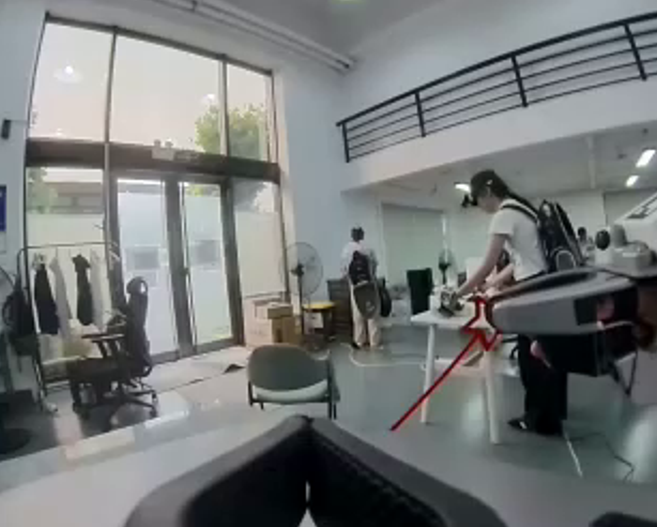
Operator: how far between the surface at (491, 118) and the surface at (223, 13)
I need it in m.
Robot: 4.1 meters
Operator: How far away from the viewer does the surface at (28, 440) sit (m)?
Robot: 1.7 meters
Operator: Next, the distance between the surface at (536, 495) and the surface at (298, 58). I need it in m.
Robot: 6.5 meters
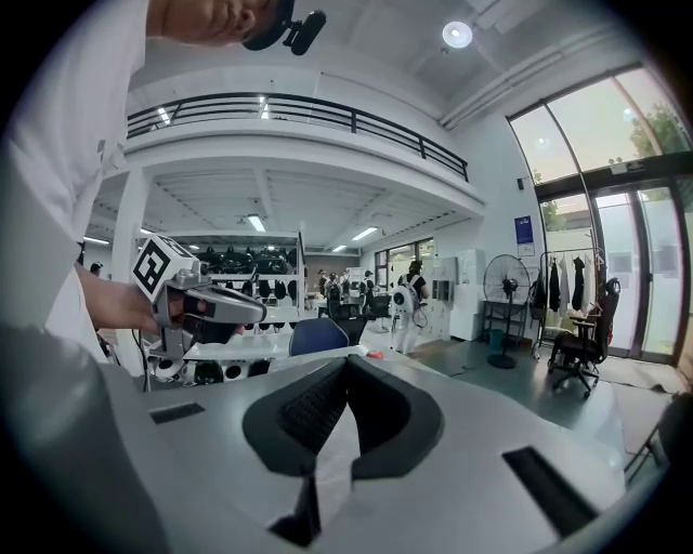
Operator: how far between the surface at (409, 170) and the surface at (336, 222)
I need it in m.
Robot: 2.5 meters
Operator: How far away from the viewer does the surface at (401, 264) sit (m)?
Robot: 5.1 meters
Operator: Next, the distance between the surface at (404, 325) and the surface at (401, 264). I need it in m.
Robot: 2.9 meters
